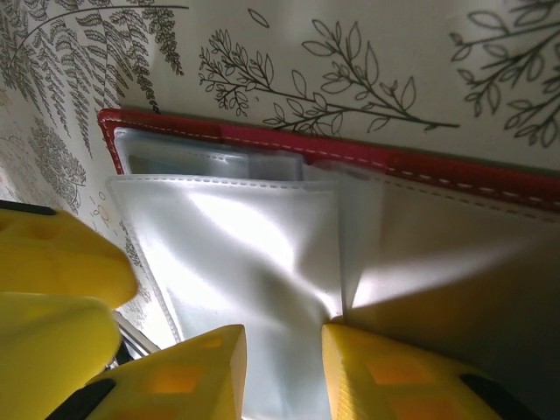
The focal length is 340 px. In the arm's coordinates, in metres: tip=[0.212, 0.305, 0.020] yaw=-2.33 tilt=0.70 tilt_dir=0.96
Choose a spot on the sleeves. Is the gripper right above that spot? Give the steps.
Sleeves: pixel (236, 236)
Where the gripper would land: (295, 331)
Gap right in the image: about -0.016 m
Gap up in the image: about 0.028 m
Image right, in the arm's axes = (cos(yaw), sin(yaw)) = (cos(-2.33), sin(-2.33)) = (-0.688, -0.725)
Image up, in the arm's axes = (-sin(yaw), cos(yaw)) = (0.725, -0.688)
Move = gap right * image right + gap up * image up = -0.016 * (-0.688, -0.725) + 0.028 * (0.725, -0.688) = (0.031, -0.008) m
Target = tip + move = (0.212, 0.305) + (0.031, -0.008) = (0.243, 0.297) m
Length of the move = sqrt(0.031^2 + (-0.008)^2) = 0.032 m
Lined up (within 0.02 m)? 0.032 >= 0.02, so no
